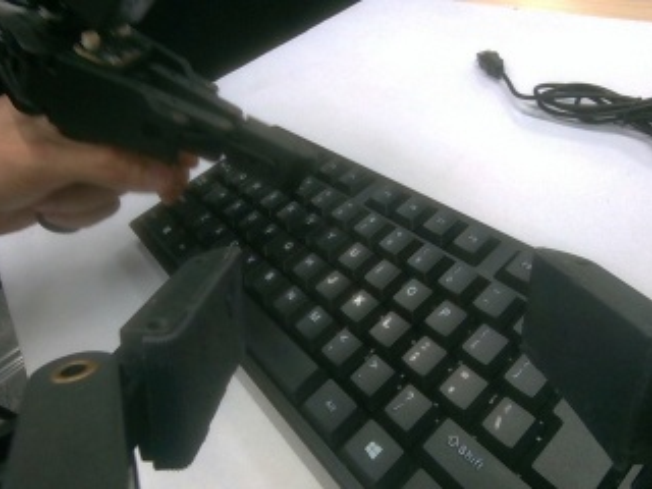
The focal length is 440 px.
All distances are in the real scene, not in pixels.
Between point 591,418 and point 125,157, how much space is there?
8.08 inches

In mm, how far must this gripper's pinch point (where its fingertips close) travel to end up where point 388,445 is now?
76

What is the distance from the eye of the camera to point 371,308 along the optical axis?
0.633 feet

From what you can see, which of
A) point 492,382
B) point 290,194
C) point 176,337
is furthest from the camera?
point 290,194

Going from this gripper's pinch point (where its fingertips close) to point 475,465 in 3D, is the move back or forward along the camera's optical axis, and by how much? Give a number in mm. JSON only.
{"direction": "forward", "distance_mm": 29}

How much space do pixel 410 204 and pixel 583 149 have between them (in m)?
0.121

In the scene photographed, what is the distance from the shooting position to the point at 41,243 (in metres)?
0.338

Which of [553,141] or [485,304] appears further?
[553,141]

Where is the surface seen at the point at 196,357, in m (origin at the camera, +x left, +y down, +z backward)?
(0.021, 0.019, -0.074)

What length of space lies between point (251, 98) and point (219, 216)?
0.192m

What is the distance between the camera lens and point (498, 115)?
0.307m

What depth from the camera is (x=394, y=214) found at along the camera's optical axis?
231 mm

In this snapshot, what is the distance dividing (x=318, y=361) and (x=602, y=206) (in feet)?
0.552

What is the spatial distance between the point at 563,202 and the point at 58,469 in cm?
24.9

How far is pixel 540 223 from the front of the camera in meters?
0.229

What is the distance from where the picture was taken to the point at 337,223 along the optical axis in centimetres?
24.0

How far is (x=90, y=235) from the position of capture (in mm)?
329

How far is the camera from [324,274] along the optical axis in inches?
8.57

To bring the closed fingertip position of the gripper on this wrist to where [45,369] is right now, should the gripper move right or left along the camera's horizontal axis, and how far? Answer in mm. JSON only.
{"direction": "left", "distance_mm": 54}

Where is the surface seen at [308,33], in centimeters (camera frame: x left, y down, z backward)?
(1.9, -24.3, -50.9)

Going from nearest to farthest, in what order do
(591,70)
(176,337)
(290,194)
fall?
1. (176,337)
2. (290,194)
3. (591,70)

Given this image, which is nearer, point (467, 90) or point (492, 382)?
point (492, 382)

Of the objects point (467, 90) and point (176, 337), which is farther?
point (467, 90)

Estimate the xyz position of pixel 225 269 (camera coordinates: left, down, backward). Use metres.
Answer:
(0.020, 0.005, -0.088)

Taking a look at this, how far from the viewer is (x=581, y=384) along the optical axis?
0.257ft

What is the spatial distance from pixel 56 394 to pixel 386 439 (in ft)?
0.395

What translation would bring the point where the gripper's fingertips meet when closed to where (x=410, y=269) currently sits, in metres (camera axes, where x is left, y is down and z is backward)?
(-0.026, 0.005, -0.092)
